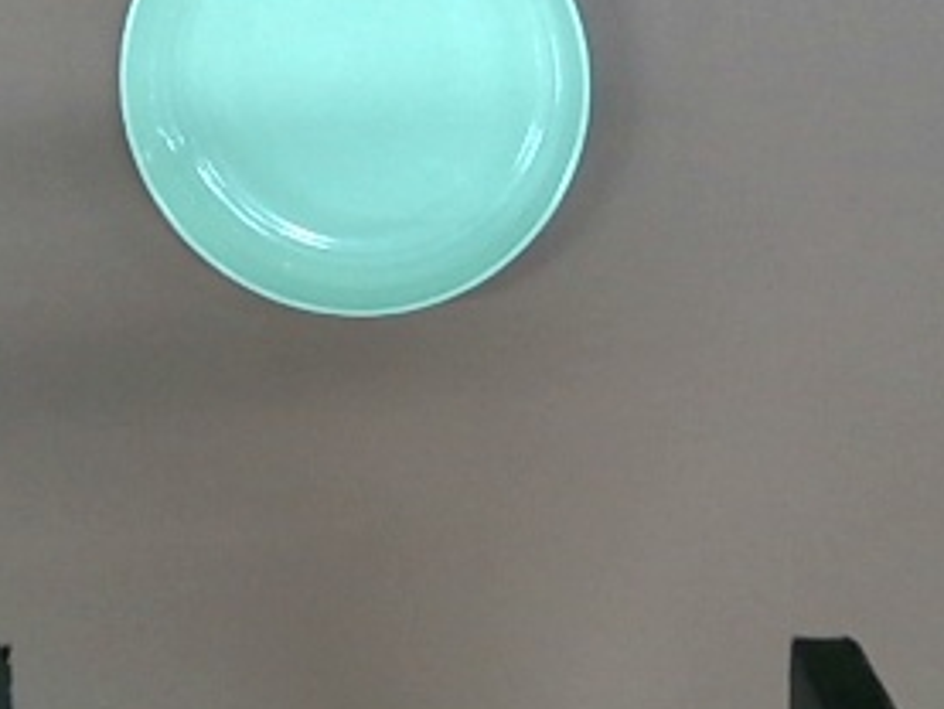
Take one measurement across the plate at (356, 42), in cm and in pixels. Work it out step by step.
Physical size ≈ 19.7 cm
Opposite edges: (120, 81), (587, 81)
Apparent size = 587 - 120 = 467 px
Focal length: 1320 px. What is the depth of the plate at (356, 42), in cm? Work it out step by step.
Depth = focal length × physical size / apparent size = 1320 × 19.7 / 467 = 55.7 cm
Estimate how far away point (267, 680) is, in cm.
64.2
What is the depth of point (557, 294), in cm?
59.5
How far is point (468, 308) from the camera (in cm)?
59.8
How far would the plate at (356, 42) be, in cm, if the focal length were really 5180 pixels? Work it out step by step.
Depth = focal length × physical size / apparent size = 5180 × 19.7 / 467 = 218.5 cm
